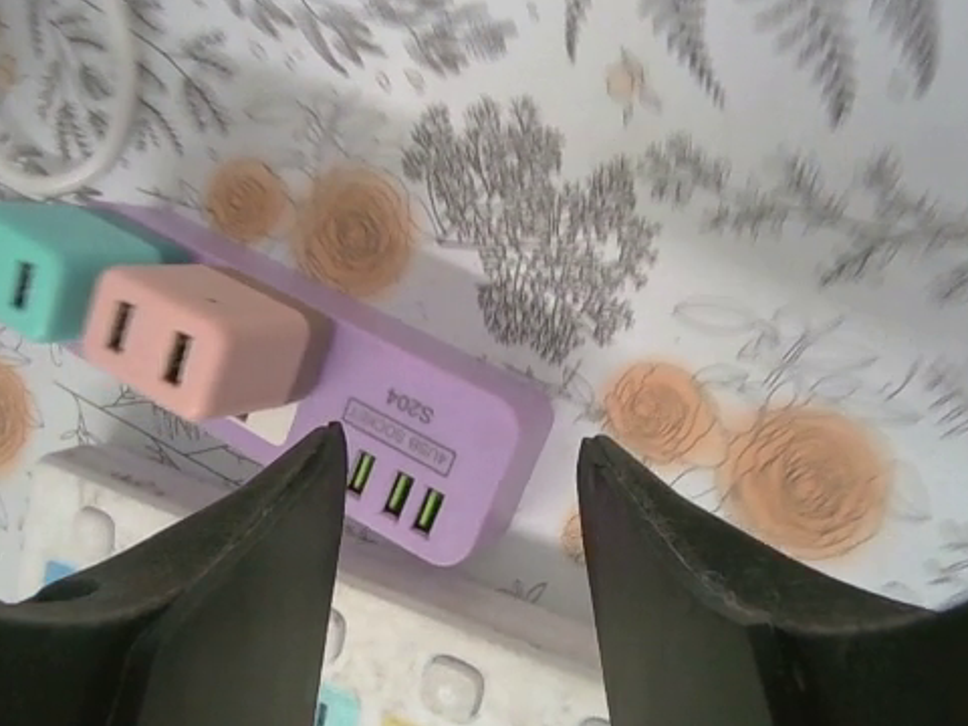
(1) Give a pixel on the purple socket, and its distance along the optical axis in meters.
Solution: (476, 396), 0.202 metres
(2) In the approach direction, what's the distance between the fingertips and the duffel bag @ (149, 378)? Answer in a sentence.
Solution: I'd need a view that shows the duffel bag, and this one doesn't.
(3) How far is the pink plug @ (194, 339) laterally from where the fingertips are? Tell me briefly.
Solution: Something like 0.060 metres to the left.
